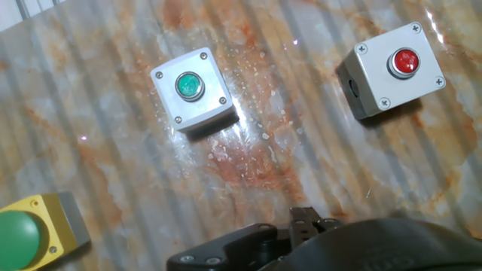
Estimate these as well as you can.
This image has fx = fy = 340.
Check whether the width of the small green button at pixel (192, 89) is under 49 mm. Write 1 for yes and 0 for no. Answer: 1
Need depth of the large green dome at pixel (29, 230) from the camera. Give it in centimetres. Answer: 34.1
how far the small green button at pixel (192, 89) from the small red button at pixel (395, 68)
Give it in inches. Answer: 8.0
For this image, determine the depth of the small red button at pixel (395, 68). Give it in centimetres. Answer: 33.7
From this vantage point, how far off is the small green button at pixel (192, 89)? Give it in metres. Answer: 0.352
